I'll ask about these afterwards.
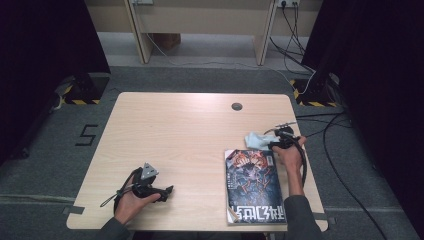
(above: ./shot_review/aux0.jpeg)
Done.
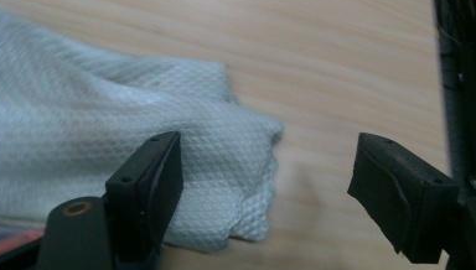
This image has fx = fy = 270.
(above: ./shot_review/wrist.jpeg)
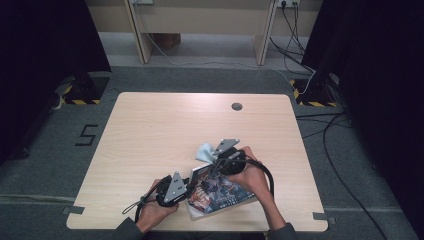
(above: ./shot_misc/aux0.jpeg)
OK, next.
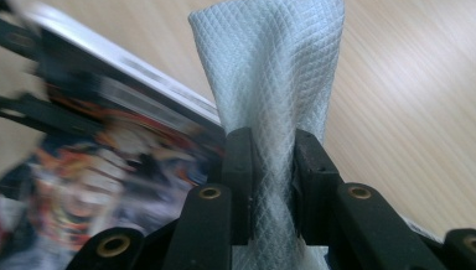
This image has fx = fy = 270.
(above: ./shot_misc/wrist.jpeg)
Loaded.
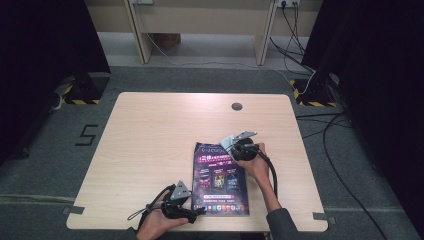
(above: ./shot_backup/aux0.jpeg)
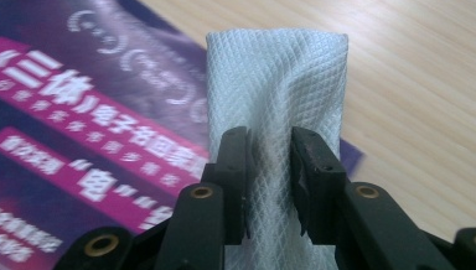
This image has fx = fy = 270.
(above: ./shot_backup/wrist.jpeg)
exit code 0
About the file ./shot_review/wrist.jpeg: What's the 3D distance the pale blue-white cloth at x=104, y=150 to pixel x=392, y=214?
About 90 millimeters
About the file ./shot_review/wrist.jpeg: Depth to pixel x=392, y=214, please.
About 74 millimeters
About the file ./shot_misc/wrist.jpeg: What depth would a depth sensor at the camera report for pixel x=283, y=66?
About 84 millimeters
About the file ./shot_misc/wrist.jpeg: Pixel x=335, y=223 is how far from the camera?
About 72 millimeters
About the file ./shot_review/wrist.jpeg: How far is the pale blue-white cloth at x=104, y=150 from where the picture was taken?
About 90 millimeters
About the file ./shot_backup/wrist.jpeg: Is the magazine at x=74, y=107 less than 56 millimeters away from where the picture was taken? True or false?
False
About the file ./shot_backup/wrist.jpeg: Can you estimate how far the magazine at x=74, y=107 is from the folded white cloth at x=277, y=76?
About 102 millimeters
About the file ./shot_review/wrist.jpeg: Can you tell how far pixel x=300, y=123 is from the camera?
About 135 millimeters
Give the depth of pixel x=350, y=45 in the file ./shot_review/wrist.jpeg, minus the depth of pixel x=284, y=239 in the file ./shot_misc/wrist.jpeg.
74 millimeters
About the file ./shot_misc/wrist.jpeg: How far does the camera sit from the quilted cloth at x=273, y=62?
About 86 millimeters
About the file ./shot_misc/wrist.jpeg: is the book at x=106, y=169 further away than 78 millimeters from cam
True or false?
True
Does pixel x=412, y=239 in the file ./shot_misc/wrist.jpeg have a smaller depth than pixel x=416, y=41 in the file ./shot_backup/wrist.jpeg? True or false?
True
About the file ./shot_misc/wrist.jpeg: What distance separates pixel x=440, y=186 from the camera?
About 232 millimeters
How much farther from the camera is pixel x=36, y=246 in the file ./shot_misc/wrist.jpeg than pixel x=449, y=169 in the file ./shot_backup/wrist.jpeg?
31 millimeters
